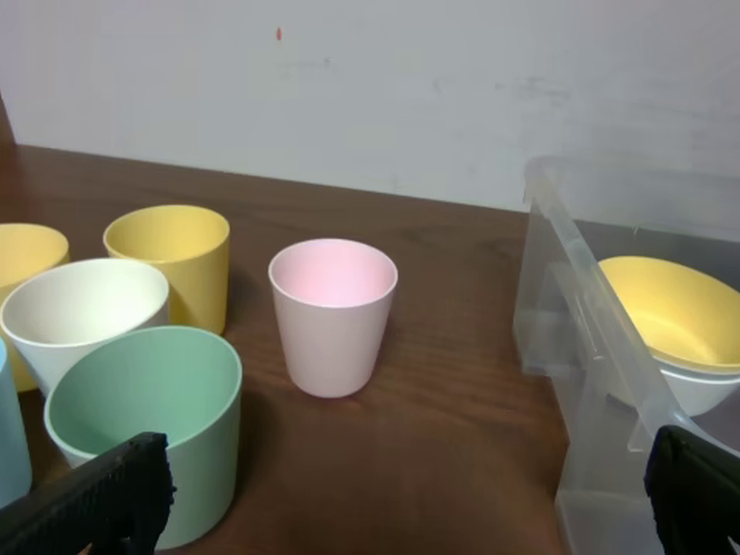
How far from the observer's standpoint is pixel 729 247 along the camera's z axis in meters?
0.365

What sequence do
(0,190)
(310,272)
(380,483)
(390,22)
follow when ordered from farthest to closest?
1. (0,190)
2. (390,22)
3. (310,272)
4. (380,483)

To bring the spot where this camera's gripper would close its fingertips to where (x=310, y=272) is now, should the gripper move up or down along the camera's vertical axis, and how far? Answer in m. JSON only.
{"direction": "up", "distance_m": 0.038}

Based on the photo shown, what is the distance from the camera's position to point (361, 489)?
0.276 metres

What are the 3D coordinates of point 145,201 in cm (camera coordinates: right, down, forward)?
(-24.4, -8.3, 56.1)

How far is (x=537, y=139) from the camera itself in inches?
21.79

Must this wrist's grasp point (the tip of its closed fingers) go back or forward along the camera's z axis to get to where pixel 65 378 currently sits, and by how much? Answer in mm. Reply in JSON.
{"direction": "forward", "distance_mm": 126}

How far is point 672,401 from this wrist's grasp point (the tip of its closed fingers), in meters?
0.106

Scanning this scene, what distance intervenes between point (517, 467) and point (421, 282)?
202mm

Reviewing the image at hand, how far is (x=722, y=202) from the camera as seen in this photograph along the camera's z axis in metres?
0.349

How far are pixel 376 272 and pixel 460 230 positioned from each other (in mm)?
250

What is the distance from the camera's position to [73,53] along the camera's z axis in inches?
23.85

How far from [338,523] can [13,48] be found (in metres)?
0.673

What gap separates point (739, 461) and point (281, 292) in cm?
24.0

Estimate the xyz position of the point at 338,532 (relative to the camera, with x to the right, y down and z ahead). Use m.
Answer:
(-0.016, 0.130, 0.255)

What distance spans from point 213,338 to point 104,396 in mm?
59

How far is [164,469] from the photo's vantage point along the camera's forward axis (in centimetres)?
9.7

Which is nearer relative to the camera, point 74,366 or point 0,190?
point 74,366

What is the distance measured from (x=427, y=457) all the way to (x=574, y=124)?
1.356ft

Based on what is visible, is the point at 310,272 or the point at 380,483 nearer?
the point at 380,483

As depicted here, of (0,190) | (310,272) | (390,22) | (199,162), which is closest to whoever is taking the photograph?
(310,272)

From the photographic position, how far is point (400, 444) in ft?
0.997

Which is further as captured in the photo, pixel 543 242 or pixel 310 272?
pixel 310 272

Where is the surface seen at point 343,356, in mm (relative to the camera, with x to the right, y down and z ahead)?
(-16, 48, 305)

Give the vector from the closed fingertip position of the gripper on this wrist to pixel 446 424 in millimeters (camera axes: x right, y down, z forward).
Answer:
(44, 61, 224)

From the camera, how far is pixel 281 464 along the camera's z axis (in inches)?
11.33

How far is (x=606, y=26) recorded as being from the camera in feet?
1.590
